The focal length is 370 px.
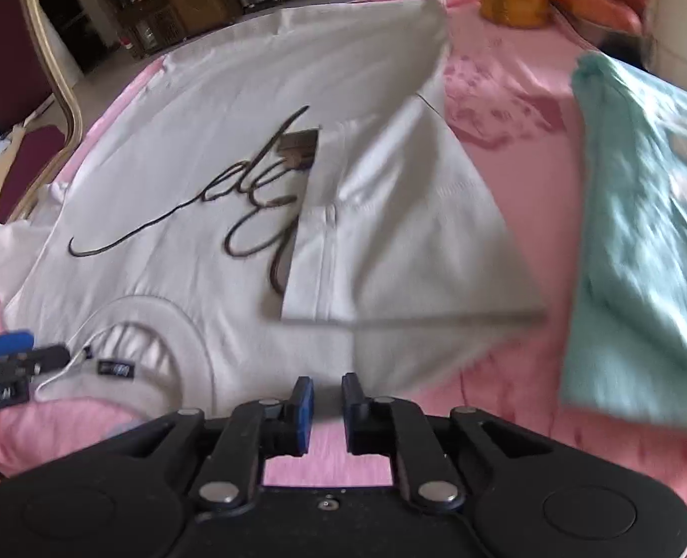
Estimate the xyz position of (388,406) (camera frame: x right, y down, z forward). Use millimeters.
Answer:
(12, 34, 94)

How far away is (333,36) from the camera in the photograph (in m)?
0.416

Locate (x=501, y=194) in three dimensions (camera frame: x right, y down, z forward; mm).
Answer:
(97, -53, 213)

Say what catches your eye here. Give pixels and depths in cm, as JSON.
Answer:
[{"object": "folded sleeve", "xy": [398, 231], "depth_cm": 20.4}, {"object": "folded teal garment", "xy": [649, 225], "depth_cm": 13.4}, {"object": "collar", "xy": [158, 331], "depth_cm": 21.2}]

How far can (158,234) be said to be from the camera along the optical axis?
0.268 meters

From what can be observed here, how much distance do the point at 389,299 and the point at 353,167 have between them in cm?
10.5

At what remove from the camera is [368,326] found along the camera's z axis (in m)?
0.181

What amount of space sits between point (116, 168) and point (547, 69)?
1.568 feet

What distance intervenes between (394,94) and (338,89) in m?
0.061

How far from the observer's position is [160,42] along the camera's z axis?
1.826 m

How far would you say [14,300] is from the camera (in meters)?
0.284

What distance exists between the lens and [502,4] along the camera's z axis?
303 mm

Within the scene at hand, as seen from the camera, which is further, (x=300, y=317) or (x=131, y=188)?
(x=131, y=188)

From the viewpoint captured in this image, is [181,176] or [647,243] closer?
[647,243]

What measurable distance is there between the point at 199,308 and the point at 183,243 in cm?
6.6

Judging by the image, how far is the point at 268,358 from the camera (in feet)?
0.604

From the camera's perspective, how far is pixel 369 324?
18.1cm

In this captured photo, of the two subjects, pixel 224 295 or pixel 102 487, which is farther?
pixel 224 295
